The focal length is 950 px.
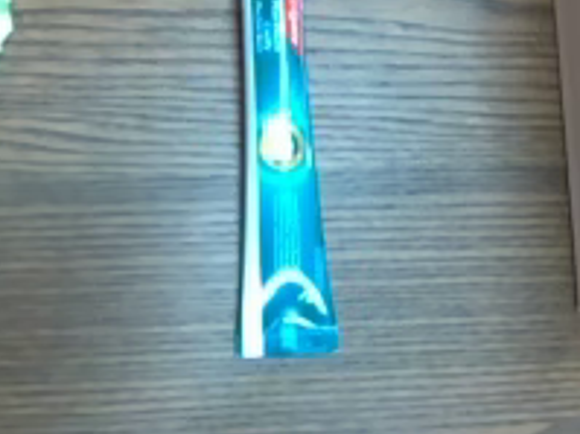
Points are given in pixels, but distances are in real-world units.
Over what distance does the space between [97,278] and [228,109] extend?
7.2 cm

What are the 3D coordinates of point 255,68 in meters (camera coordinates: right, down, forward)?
(-0.012, -0.050, 0.313)

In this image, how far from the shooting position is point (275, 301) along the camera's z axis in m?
0.314

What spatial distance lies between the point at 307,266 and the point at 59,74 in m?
0.106

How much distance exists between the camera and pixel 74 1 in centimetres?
32.1

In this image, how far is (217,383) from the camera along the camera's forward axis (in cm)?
32.0

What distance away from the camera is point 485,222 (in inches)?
13.34

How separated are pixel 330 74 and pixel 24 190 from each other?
0.112 metres

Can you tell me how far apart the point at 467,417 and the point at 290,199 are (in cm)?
9.8

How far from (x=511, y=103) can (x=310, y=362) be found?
11.8 centimetres

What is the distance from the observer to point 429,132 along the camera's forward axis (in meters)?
0.338

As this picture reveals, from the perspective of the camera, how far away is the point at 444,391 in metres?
0.332

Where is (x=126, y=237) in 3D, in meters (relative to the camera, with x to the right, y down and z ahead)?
(-0.054, 0.006, 0.318)

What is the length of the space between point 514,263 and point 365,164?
0.064m

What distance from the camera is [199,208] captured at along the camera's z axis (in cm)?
32.3

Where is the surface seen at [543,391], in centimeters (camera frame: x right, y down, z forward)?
(8.8, 6.0, 33.8)

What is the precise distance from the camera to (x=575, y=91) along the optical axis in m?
0.336

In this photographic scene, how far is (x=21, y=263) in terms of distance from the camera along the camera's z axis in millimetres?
312

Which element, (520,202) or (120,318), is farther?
(520,202)
